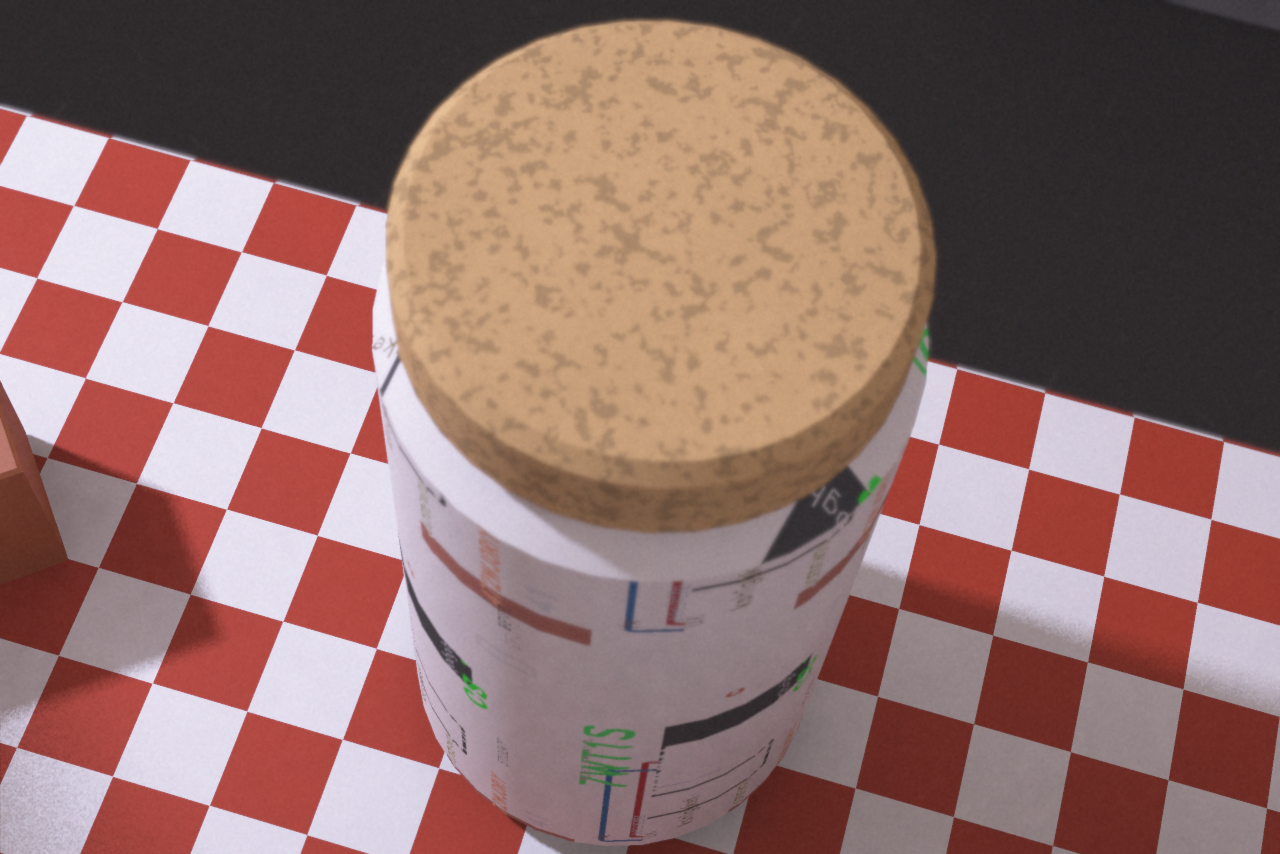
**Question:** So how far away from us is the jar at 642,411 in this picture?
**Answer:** About 19.8 cm.

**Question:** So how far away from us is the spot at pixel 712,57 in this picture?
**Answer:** About 21.8 cm.

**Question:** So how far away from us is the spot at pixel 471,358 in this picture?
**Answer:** About 19.9 cm.

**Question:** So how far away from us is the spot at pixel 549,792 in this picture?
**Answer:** About 28.5 cm.

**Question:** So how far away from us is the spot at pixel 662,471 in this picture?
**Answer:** About 19.5 cm.

